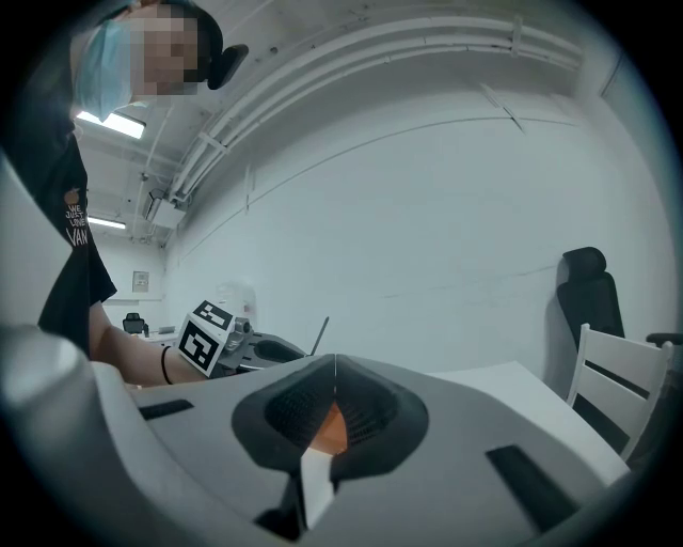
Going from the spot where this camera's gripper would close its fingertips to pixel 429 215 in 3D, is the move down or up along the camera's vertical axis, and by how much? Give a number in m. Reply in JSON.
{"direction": "up", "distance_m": 0.363}

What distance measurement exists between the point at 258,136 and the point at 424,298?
2.605 metres

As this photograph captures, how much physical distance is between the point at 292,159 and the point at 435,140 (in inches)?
45.72

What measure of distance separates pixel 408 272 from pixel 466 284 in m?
0.305

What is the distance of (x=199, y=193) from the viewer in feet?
7.556

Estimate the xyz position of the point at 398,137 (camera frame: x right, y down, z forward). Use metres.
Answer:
(0.395, -0.925, 0.875)

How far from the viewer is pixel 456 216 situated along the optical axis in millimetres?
719

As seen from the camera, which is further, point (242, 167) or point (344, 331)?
point (242, 167)

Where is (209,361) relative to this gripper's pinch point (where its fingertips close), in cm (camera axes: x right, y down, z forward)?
(-15.9, 6.0, 5.0)

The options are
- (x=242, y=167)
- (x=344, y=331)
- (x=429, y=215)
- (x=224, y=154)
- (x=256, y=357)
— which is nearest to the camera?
(x=256, y=357)

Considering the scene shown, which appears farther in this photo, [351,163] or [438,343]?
[351,163]

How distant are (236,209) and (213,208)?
0.722m

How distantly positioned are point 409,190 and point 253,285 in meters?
1.374

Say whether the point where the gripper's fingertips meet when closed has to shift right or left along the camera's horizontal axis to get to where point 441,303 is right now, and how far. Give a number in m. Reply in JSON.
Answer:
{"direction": "right", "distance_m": 0.510}

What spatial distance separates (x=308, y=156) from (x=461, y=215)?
1.225m

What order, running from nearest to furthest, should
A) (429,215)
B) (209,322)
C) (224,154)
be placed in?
(209,322), (429,215), (224,154)

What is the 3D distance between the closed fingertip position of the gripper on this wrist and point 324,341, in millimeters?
945

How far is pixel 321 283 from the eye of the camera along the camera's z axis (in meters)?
1.012

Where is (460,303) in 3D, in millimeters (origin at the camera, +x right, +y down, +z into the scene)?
(592, 154, 683)

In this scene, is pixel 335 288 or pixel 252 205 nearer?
pixel 335 288

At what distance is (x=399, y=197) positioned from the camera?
0.852m

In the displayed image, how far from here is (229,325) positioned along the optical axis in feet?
0.655

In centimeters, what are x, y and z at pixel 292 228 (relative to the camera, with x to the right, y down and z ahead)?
(-35.7, -33.5, 115.7)

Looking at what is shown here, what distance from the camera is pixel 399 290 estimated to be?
0.816 metres

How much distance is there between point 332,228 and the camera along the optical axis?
101.6 centimetres

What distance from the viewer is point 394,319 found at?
81.2cm

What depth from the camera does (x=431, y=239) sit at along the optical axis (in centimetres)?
76.8
